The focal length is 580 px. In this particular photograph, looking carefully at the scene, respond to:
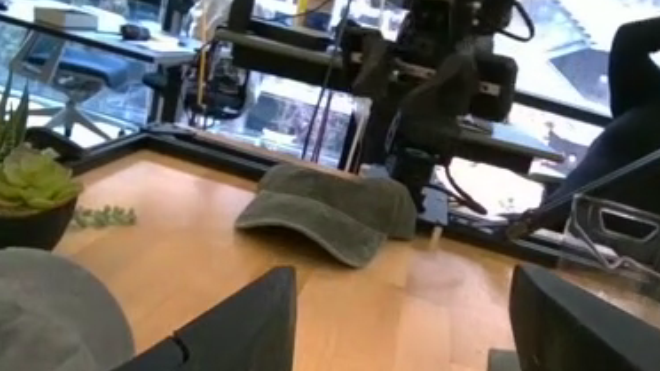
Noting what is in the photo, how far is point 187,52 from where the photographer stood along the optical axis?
222.5cm

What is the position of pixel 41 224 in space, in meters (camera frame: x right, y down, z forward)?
(-0.212, 0.029, 0.430)

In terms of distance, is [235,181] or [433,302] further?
[235,181]

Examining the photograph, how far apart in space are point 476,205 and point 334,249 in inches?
10.30

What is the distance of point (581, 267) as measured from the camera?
0.693m

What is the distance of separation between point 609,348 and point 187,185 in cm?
66.9

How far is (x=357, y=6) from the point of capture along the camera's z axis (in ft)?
4.828

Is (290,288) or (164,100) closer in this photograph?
(290,288)

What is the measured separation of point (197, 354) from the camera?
0.070 metres

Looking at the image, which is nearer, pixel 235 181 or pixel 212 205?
pixel 212 205

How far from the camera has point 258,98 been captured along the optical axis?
3511 mm

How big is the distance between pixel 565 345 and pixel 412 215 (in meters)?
0.628

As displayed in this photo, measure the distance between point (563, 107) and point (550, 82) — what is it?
0.550 feet

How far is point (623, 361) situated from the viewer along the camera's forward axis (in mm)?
68

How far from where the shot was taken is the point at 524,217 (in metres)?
0.732

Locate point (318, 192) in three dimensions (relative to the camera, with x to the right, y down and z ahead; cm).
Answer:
(-1.3, 0.9, 68.1)

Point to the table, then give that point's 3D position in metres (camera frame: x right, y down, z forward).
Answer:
[377,323], at (0.041, 0.121, 0.499)

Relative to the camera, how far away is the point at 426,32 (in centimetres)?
57.8
